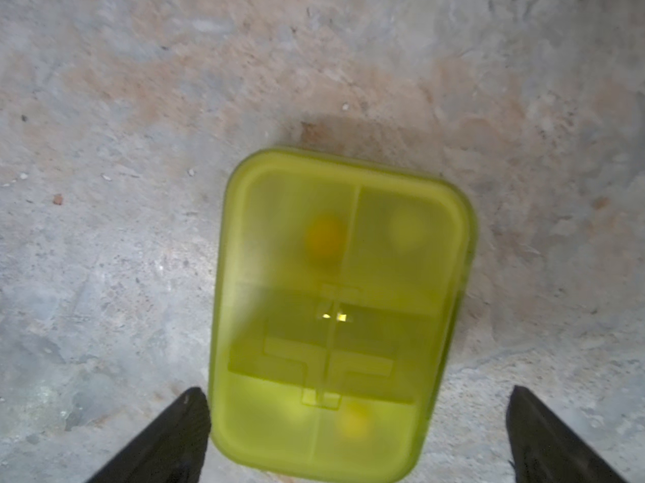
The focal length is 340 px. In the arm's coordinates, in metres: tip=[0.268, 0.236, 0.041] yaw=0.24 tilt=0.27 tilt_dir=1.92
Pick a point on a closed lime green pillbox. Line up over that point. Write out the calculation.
Closed lime green pillbox: pixel (338, 316)
Where the gripper would land: (354, 380)
Error right in the picture ≈ -0.005 m
Error up in the picture ≈ 0.020 m
Picture right, in the arm's axes = (cos(yaw), sin(yaw)) = (cos(0.24), sin(0.24)) = (0.971, 0.238)
Picture up, in the arm's axes = (-sin(yaw), cos(yaw)) = (-0.238, 0.971)
Move = error right × picture right + error up × picture up = -0.005 × (0.971, 0.238) + 0.020 × (-0.238, 0.971) = (-0.010, 0.018) m
Goal = tip + move = (0.268, 0.236) + (-0.010, 0.018) = (0.258, 0.254) m
Length of the move = √((-0.010)² + 0.018²) = 0.021 m
Lined up before moving (within 0.02 m)? 0.021 ≥ 0.02, so no
